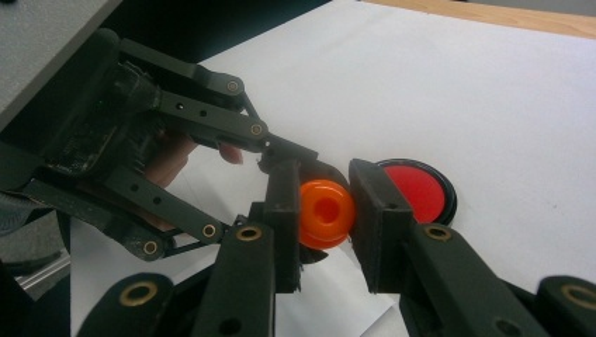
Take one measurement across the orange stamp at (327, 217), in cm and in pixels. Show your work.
Physical size ≈ 2.1 cm
Edge pixels: (327, 179), (327, 247)
Size in pixels = 247 − 179 = 68 px
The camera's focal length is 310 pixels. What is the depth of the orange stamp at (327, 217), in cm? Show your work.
Depth = focal length × physical size ÷ size in pixels = 310 × 2.1 ÷ 68 = 9.6 cm
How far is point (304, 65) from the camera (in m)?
0.394
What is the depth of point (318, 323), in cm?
16.6
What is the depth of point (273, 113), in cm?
33.1
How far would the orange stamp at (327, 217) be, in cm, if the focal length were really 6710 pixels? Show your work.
Depth = focal length × physical size ÷ size in pixels = 6710 × 2.1 ÷ 68 = 207.2 cm
